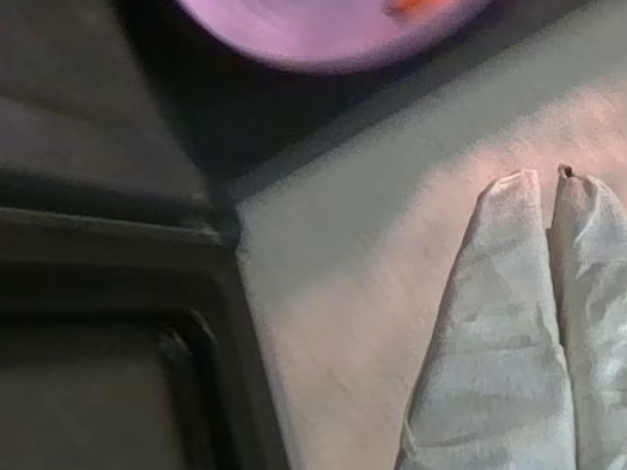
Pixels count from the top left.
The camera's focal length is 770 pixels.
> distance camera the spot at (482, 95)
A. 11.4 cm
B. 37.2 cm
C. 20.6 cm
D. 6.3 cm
B
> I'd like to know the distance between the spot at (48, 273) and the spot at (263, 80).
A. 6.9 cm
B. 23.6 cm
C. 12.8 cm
C
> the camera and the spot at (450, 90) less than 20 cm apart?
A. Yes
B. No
B
